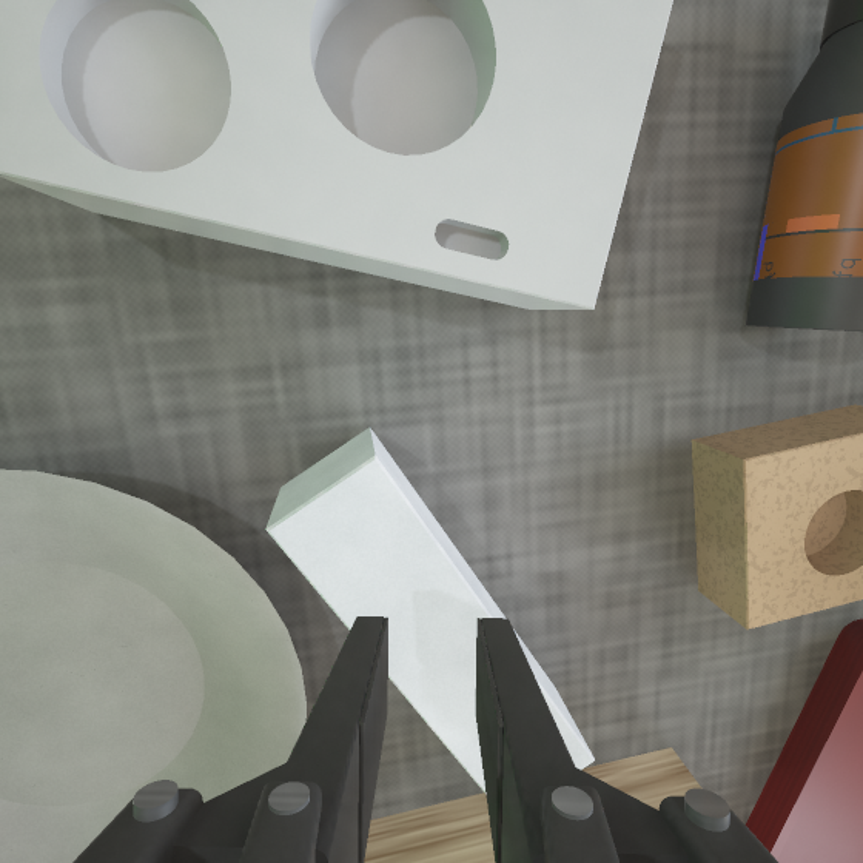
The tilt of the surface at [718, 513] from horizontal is 90°.
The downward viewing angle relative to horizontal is 74°.
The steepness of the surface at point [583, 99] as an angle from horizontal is 0°.
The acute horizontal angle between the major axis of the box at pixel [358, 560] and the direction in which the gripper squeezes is 56°.
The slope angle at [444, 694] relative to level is 0°.
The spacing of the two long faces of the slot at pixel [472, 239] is 0.7 centimetres.
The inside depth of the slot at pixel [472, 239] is 0.7 centimetres.
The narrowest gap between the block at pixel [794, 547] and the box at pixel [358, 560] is 7.1 centimetres.
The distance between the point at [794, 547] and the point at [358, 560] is 15.2 centimetres.
